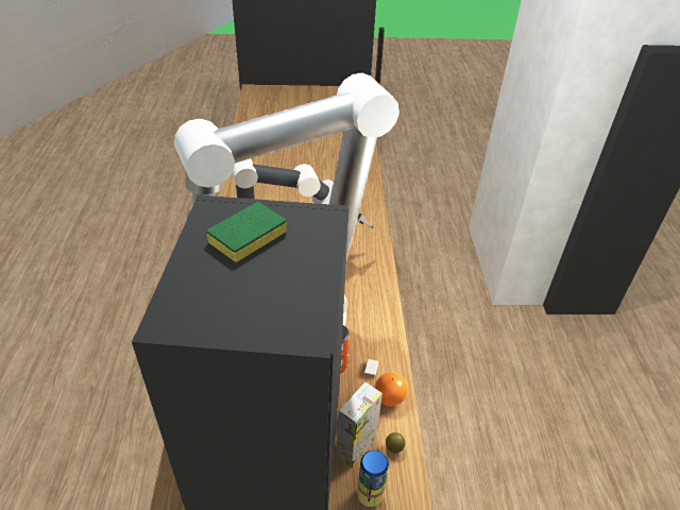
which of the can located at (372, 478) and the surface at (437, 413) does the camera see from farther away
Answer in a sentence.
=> It would be the surface at (437, 413).
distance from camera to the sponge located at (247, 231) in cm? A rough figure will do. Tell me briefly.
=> Roughly 92 cm.
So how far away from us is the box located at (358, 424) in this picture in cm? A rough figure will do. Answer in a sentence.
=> I'd estimate 112 cm.
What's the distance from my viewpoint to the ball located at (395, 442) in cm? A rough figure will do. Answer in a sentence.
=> That's 122 cm.
